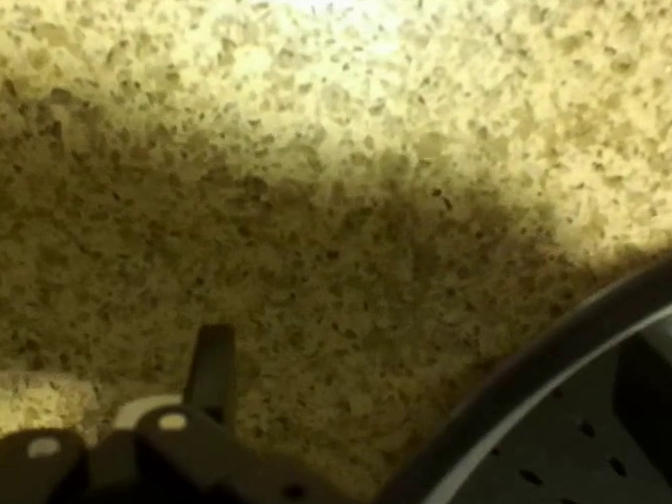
[request] In the actual world, pixel [148, 346] is how far from pixel [77, 19]? Round it.
[reply] Around 9 centimetres
[request] Let me know the depth of pixel [148, 346]. Round it.
[reply] Around 20 centimetres
[request] Estimate the distance from the camera to pixel [113, 362]. Round it.
[reply] Around 20 centimetres
[request] How much distance separates the camera from pixel [646, 35]? Round it.
[reply] Around 20 centimetres
